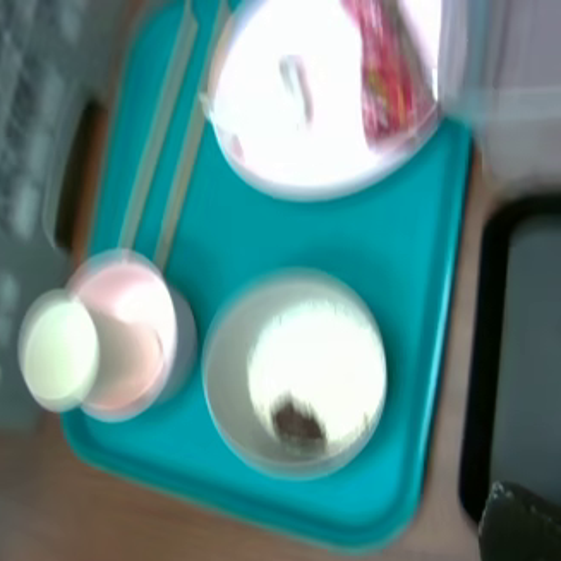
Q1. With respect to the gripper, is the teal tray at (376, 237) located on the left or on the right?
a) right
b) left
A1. a

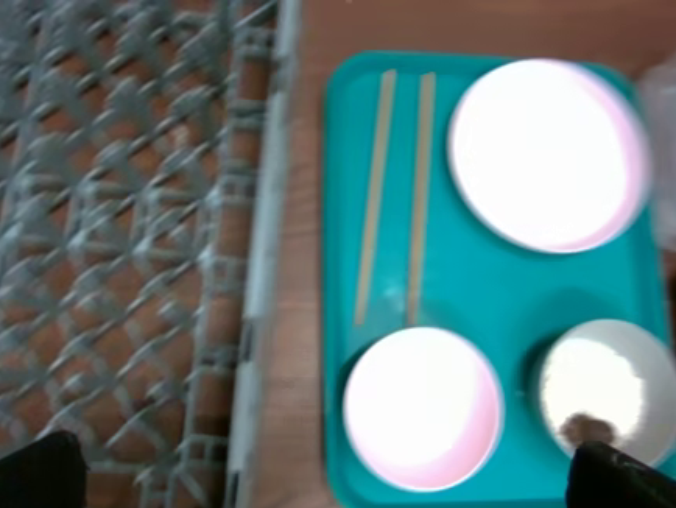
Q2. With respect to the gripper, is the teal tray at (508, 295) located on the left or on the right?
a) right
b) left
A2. a

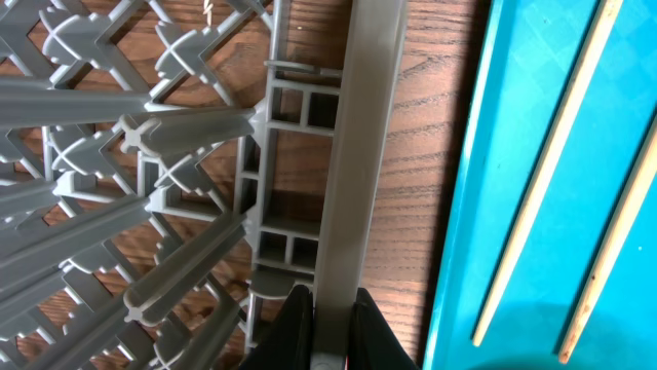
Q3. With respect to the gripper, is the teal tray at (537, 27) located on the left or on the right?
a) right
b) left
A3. a

